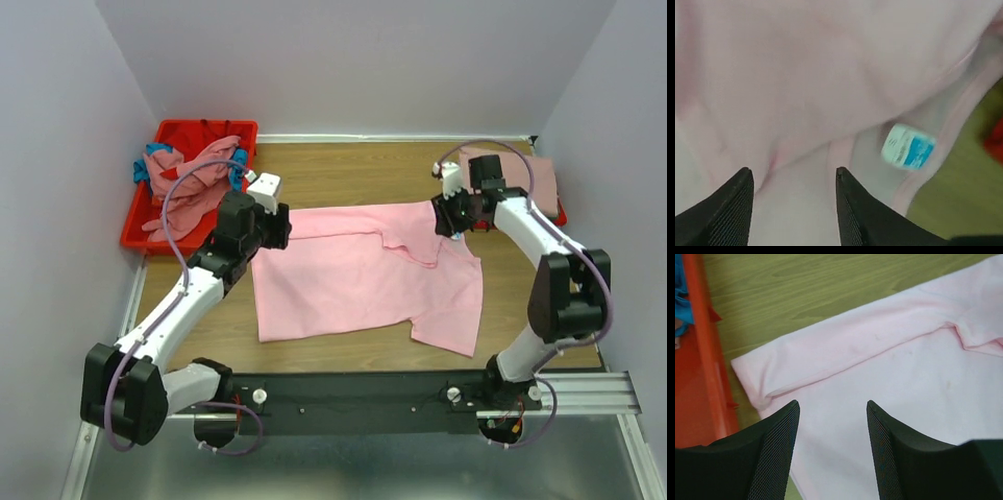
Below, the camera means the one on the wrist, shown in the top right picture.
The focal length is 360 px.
end effector lateral offset to the small blue-white label at (908, 147)	6.7 centimetres right
the small blue-white label at (908, 147) z distance from camera	21.8 centimetres
